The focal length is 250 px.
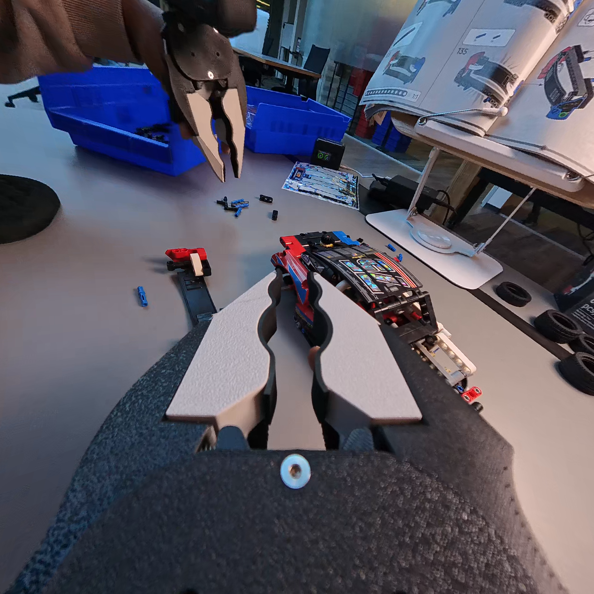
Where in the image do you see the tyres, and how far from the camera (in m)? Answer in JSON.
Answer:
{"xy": [559, 326], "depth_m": 0.317}

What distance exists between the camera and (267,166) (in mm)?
570

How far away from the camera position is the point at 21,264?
23.5 cm

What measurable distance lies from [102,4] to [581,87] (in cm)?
50.8

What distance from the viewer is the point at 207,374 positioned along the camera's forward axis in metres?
0.074

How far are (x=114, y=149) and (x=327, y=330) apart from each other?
1.660 feet

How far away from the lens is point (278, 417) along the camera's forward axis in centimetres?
18.8

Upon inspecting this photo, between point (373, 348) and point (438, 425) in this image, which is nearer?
point (438, 425)

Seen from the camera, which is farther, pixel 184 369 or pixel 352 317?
pixel 352 317

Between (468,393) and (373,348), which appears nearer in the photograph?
(373,348)

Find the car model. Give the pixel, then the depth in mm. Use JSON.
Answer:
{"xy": [353, 282], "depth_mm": 207}

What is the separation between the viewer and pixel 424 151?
4.679 metres

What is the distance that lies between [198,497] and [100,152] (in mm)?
564

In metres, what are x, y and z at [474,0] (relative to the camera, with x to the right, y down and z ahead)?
(0.225, -0.376, 0.317)

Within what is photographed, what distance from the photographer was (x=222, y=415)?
0.063 m

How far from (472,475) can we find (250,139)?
69.0 centimetres

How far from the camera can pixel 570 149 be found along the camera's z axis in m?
0.270

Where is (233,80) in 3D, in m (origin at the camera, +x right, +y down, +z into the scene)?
(-0.078, -0.266, 0.306)

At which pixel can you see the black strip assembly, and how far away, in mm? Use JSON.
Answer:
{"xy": [192, 279], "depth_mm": 262}

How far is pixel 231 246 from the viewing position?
1.069 ft
